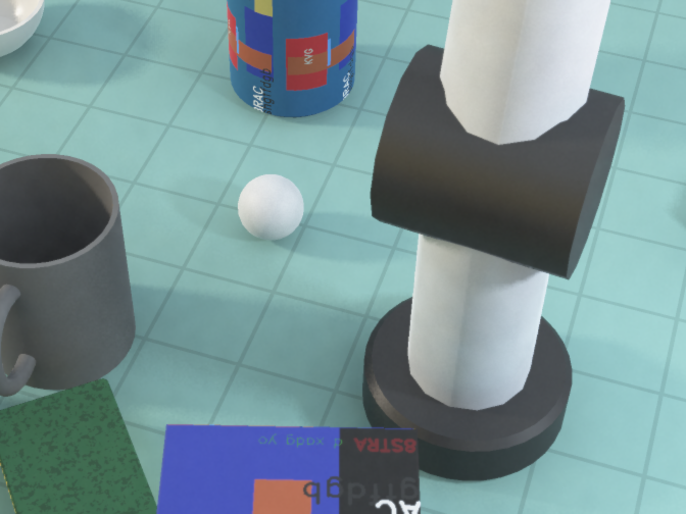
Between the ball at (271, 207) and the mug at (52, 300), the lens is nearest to the mug.
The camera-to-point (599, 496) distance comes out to 720 millimetres.
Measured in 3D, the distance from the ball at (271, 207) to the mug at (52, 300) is 159 millimetres.
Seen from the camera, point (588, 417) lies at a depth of 754 millimetres.
